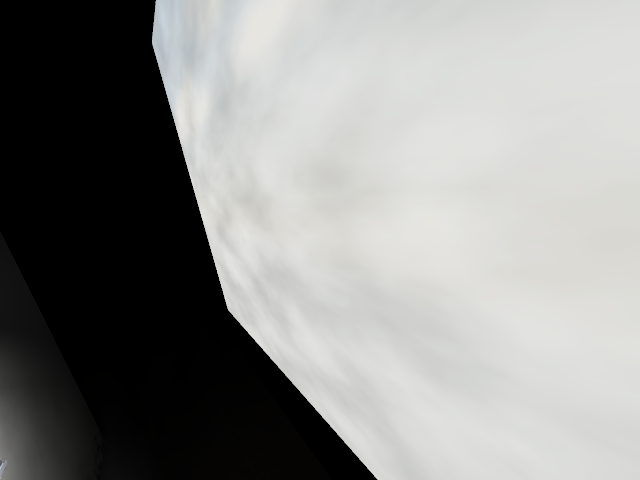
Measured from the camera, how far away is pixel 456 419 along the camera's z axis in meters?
1.017

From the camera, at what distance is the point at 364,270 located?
1.215 meters

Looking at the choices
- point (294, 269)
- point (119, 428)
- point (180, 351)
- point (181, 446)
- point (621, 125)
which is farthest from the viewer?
point (180, 351)

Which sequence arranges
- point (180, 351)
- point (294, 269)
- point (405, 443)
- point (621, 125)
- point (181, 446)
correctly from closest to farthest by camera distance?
point (621, 125) → point (405, 443) → point (294, 269) → point (181, 446) → point (180, 351)

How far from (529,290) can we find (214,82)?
247.3 centimetres

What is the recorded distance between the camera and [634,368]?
566mm

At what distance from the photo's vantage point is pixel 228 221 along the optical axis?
2876mm

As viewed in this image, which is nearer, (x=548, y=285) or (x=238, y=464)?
(x=548, y=285)

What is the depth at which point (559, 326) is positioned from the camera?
0.656 m

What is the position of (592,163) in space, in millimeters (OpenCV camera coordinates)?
(584, -164, 531)

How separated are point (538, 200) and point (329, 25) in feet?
3.187

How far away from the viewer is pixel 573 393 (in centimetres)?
67.2

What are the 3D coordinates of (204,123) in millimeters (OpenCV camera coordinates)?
(-1201, -1212, 2575)

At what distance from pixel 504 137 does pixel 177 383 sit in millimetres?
3531

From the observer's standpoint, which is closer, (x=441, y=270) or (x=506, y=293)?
(x=506, y=293)

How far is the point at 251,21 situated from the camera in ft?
4.565

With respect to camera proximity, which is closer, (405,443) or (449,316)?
(449,316)

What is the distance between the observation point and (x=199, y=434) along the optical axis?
2.151 meters

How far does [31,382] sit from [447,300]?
240.1 cm

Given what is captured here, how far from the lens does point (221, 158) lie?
245.3 cm

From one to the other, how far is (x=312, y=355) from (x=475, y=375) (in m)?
1.359

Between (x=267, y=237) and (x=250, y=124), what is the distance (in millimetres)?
862

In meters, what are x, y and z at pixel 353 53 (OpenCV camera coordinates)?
(0.125, -0.696, 0.924)
